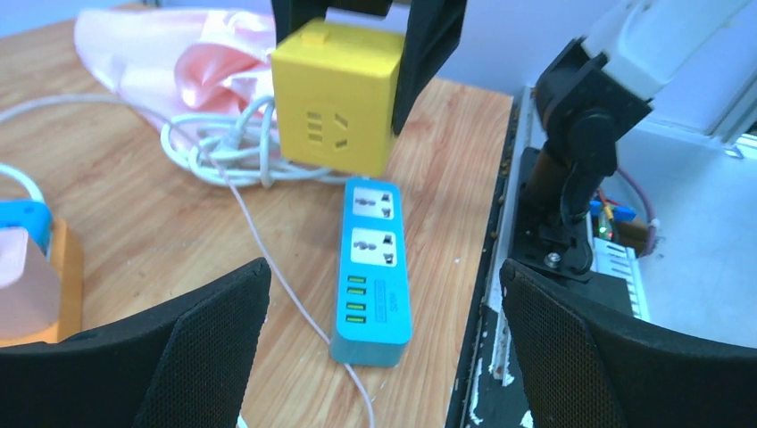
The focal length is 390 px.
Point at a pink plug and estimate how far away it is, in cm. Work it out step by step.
Position in the image: (29, 281)
Edges: (30, 235), (30, 333)
Span in the image = 333 - 235 = 98 px
True span ≈ 5.4 cm
Distance from the camera = focal length × true span / span in the image = 390 × 5.4 / 98 = 21.5 cm
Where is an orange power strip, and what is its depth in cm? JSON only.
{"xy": [67, 256], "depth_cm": 25.8}
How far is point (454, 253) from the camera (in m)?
0.34
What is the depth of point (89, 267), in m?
0.28
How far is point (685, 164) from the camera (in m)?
0.50
